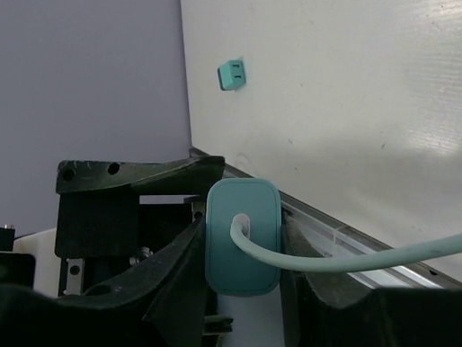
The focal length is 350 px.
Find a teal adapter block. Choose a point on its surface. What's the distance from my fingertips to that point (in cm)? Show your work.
Where the fingertips would meet: at (245, 222), depth ≈ 14.9 cm
Teal adapter block: at (231, 72), depth ≈ 57.3 cm
Forward = object depth − fingertip depth = 57.3 − 14.9 = 42.4 cm
Right of the fingertips ≈ -3.8 cm
Down from the fingertips ≈ -19.2 cm
Straight-line distance = √(forward² + right² + down²) = √(42.4² + (-3.8)² + (-19.2)²) = 46.7 cm
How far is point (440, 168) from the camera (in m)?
0.32
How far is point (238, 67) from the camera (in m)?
0.58
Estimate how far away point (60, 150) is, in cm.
70.9
